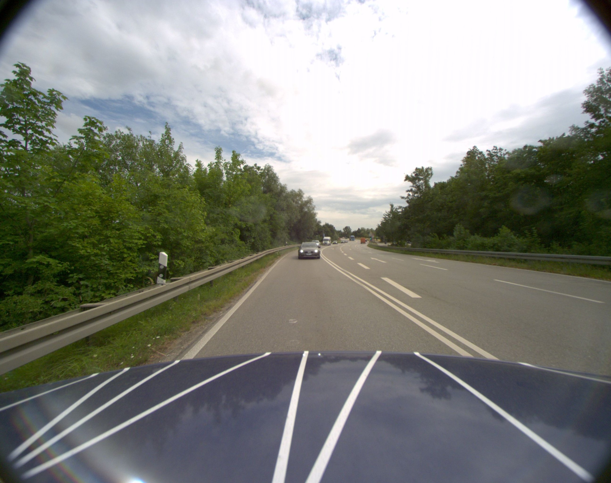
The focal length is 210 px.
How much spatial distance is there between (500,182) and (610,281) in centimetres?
1535

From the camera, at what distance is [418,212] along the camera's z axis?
27.4 m

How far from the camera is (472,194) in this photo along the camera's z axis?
79.6 feet

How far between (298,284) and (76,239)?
6.06m

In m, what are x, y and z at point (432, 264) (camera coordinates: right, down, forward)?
(8.50, 1.36, 14.47)

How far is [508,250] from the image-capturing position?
1431 cm

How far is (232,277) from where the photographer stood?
8841mm

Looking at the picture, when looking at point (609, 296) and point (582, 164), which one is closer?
point (609, 296)

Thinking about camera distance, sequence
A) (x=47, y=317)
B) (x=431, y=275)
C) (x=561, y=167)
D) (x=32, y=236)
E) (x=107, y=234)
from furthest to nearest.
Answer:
(x=561, y=167) > (x=431, y=275) > (x=107, y=234) > (x=32, y=236) > (x=47, y=317)

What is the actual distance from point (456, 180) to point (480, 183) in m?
5.29

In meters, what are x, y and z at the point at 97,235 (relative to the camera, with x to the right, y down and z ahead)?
(-4.95, -0.20, 5.08)

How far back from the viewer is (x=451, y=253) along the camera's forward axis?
18.3 metres

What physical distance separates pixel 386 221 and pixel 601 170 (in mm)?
29597

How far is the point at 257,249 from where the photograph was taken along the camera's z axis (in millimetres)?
20191

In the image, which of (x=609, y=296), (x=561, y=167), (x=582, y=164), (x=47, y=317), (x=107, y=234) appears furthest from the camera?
(x=561, y=167)

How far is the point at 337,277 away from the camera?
959cm

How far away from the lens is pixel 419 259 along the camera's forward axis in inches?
721

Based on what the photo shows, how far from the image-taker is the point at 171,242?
680cm

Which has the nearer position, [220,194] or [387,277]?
[387,277]

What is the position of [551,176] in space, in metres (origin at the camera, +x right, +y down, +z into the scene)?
(20.16, -5.49, 17.66)

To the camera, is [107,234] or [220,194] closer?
[107,234]

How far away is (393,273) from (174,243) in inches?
366

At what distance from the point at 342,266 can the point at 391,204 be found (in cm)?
3678
